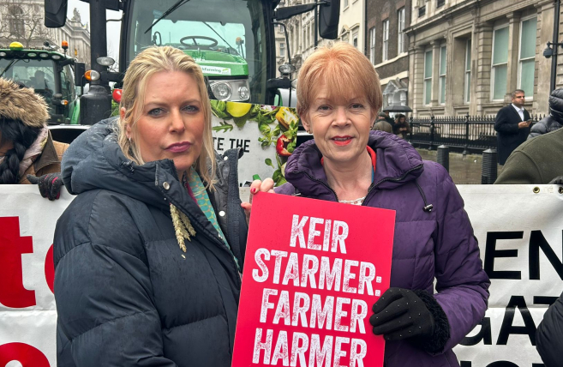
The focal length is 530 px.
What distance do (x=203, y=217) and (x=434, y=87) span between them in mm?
26175

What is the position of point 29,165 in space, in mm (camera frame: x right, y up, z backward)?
(-1594, 111, -3331)

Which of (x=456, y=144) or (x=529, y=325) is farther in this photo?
(x=456, y=144)

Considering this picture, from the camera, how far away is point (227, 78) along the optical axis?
6056 millimetres

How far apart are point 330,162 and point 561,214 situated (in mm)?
1825

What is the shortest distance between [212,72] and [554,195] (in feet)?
12.8

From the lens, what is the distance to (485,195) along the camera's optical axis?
310 centimetres

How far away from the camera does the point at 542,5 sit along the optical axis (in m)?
17.4

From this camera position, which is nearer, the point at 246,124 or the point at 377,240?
the point at 377,240

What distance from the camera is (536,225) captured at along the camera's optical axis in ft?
10.1

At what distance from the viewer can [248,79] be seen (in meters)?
6.32

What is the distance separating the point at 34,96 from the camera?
3.51 meters

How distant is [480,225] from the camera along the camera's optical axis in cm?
311

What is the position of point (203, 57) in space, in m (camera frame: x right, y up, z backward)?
(-0.89, 1.43, -6.00)

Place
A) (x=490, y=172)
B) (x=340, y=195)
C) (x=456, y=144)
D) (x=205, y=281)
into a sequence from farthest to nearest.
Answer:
(x=456, y=144)
(x=490, y=172)
(x=340, y=195)
(x=205, y=281)

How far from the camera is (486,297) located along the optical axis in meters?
1.79

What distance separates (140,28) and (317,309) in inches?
210

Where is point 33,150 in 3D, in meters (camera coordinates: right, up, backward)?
(-1.57, 0.21, -3.34)

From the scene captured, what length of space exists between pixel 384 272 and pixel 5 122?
2.67 metres

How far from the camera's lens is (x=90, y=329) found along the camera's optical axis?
4.44ft

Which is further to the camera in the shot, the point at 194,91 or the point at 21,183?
the point at 21,183

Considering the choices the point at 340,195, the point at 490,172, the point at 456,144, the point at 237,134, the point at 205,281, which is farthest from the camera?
the point at 456,144

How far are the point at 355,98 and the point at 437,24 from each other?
84.1ft
